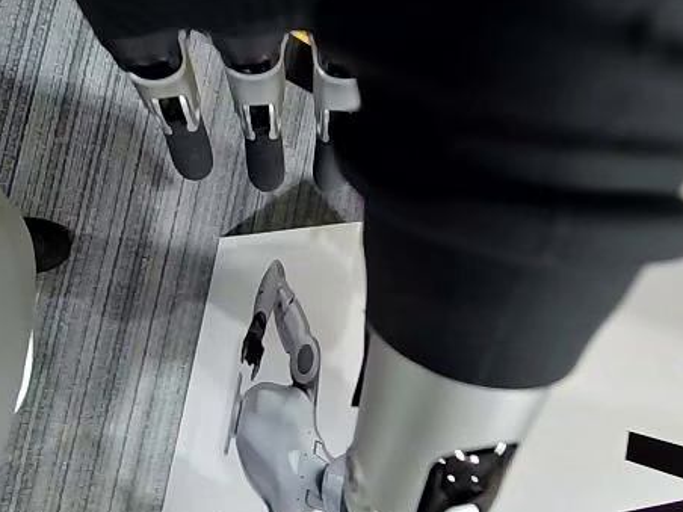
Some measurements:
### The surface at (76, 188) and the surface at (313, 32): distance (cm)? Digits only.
59.3

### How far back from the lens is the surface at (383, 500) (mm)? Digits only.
114

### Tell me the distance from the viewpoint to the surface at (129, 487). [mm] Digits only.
591

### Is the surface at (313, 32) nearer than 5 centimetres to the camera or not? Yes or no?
no

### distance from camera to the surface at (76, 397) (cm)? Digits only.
56.2

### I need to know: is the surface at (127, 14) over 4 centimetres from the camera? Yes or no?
yes

